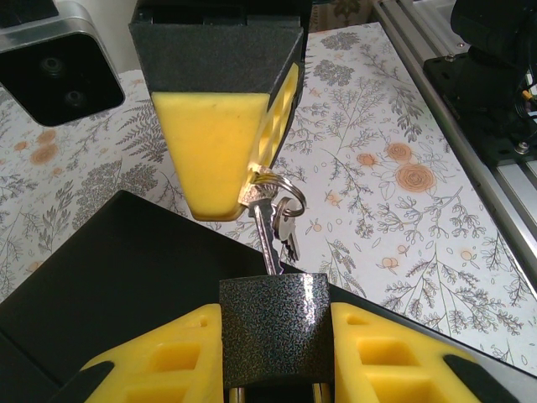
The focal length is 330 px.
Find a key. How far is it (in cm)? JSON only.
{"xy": [258, 197], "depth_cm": 10.6}
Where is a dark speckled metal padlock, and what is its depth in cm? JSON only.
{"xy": [277, 316], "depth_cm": 8.6}
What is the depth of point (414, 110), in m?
0.41
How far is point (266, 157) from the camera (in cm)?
11.8
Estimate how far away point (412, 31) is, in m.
0.52
